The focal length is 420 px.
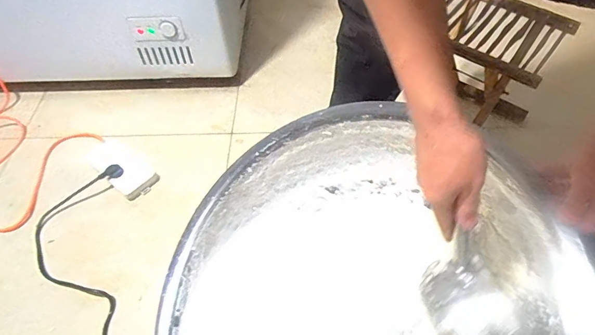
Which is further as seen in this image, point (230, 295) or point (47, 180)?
point (47, 180)

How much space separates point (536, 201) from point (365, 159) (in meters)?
0.327

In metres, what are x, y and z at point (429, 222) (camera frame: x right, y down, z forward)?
(0.245, 0.102, 0.778)

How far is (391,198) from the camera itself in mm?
818

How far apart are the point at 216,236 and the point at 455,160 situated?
0.531m

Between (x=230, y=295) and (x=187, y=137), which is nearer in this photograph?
(x=230, y=295)

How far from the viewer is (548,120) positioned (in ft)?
3.693

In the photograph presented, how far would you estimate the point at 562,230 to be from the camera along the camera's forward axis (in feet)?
1.614

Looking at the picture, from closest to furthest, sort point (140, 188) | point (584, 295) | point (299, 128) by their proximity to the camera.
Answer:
1. point (584, 295)
2. point (299, 128)
3. point (140, 188)

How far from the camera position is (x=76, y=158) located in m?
1.090

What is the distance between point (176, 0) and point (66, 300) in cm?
71.6

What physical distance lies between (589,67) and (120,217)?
48.98 inches

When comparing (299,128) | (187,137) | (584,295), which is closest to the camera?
(584,295)

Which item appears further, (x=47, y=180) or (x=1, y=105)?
(x=1, y=105)

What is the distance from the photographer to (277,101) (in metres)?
1.245

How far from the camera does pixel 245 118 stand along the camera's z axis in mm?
1198

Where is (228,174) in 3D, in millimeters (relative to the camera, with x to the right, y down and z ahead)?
(-135, 13, 814)

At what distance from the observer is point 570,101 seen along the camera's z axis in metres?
1.111

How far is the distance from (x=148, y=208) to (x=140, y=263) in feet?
0.486

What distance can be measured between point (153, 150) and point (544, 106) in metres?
1.056

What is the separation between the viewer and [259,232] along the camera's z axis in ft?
2.792

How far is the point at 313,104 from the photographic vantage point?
1.236m

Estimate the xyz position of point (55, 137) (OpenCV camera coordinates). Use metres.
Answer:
(-0.671, -0.083, 1.162)
